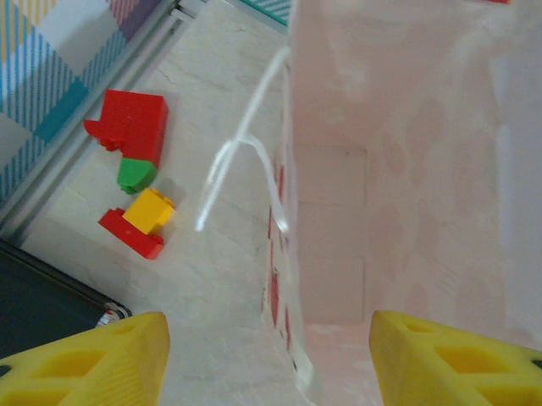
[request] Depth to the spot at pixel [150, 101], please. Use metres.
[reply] Around 0.366 m
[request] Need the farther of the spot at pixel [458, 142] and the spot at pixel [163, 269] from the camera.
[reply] The spot at pixel [163, 269]
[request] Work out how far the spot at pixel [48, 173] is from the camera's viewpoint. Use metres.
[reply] Around 0.392 m
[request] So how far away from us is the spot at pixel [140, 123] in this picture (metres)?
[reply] Around 0.360 m
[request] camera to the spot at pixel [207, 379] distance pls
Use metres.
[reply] Around 0.346 m
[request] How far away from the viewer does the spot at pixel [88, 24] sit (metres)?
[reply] Around 0.385 m
